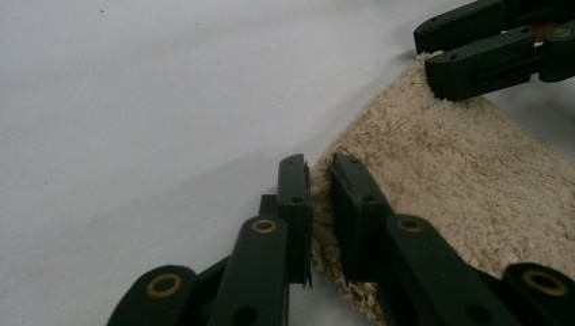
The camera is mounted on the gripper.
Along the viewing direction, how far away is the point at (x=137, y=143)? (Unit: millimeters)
Depth: 109mm.
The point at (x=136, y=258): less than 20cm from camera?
yes
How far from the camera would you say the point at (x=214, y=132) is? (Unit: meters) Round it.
Maybe 0.12m.
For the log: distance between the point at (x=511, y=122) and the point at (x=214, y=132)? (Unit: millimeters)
It's about 157mm.
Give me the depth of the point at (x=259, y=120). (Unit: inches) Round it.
Roughly 5in.
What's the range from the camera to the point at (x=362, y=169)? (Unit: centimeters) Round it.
Depth: 9cm.
